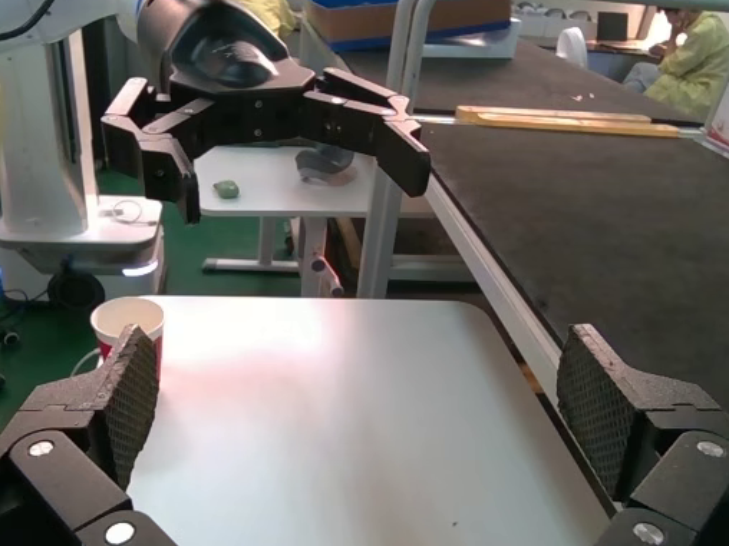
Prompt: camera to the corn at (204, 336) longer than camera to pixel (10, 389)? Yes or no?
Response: Not in view

